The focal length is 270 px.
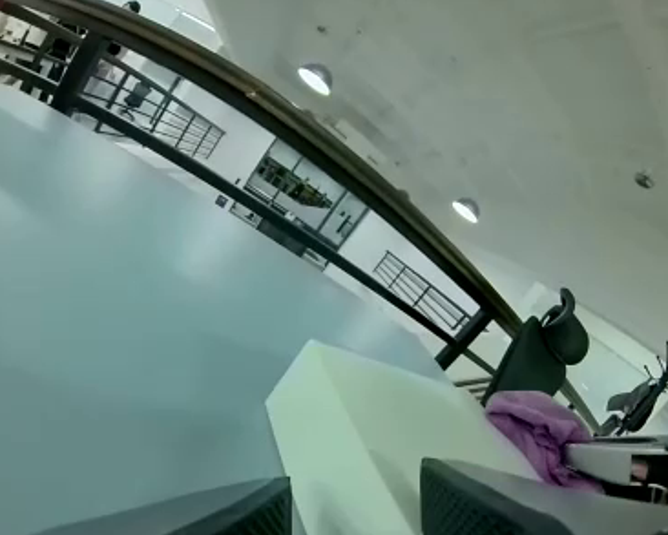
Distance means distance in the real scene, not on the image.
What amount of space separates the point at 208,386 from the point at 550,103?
368.8 centimetres

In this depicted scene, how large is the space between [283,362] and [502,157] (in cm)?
446.2

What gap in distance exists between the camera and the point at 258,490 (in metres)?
0.078

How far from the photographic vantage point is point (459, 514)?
0.061m

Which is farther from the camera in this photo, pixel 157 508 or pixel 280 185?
pixel 280 185

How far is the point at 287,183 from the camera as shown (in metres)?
6.726

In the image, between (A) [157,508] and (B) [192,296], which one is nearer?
(A) [157,508]

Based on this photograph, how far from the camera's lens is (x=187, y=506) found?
5.9 centimetres

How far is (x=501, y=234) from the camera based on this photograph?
4.627 metres

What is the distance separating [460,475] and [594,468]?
20.1 cm

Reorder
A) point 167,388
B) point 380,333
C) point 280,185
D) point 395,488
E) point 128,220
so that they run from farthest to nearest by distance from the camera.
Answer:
point 280,185 > point 380,333 > point 128,220 > point 167,388 > point 395,488

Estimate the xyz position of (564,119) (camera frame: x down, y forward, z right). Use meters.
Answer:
(-1.734, 2.315, 2.372)

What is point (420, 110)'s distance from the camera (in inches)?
158.50

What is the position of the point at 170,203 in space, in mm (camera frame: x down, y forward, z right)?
(-101, 387, -238)

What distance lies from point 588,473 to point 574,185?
411.0 cm

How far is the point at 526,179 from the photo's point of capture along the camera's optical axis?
3501 millimetres

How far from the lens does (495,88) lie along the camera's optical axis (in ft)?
8.955

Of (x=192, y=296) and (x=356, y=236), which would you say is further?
(x=356, y=236)

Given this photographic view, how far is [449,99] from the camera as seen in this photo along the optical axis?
3418 millimetres

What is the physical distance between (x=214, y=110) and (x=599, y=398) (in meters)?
8.528

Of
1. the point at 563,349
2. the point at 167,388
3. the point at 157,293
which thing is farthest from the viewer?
the point at 563,349

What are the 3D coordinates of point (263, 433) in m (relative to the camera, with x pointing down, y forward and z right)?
(0.089, 0.132, -0.041)

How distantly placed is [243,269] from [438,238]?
59.3 centimetres
